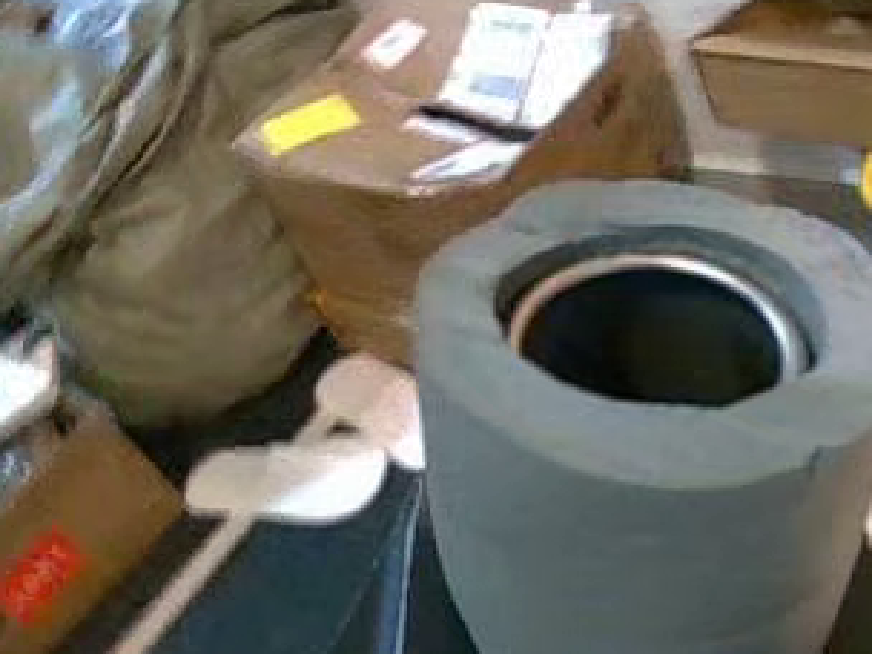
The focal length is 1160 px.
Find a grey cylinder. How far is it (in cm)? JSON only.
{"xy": [661, 368], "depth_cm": 7.4}
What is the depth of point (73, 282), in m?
1.268
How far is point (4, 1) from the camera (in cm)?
149.7
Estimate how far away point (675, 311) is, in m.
0.072
